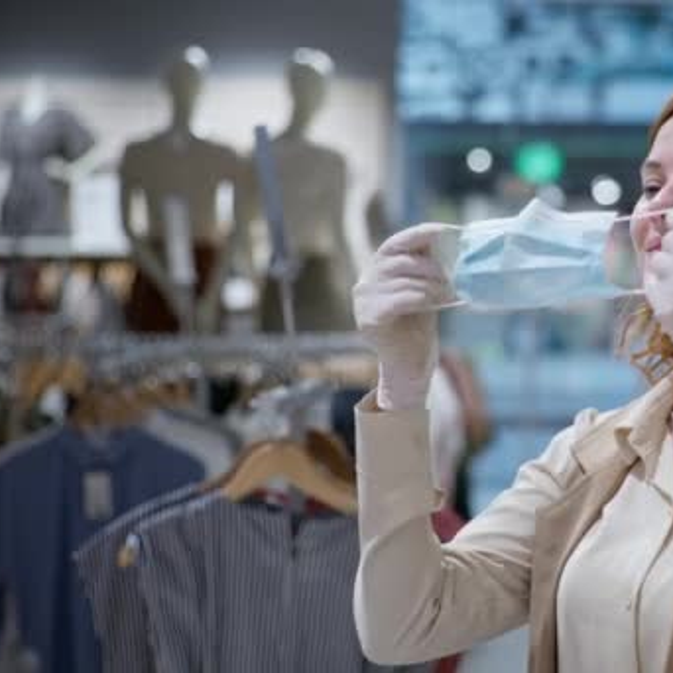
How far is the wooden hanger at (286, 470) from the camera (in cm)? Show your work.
Endpoints: (216, 482), (357, 498)
True size ≈ 19.1 cm
Size in pixels = sqrt((357 - 216)^2 + (498 - 482)^2) = 142 px
Focal length ≈ 1540 px
Depth = focal length * true size / size in pixels = 1540 * 19.1 / 142 = 207.1 cm
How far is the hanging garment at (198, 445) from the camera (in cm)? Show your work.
Endpoints: (153, 409), (228, 468)
True size ≈ 19.1 cm
Size in pixels = sqrt((228 - 153)^2 + (468 - 409)^2) = 95 px
Depth = focal length * true size / size in pixels = 1540 * 19.1 / 95 = 309.6 cm
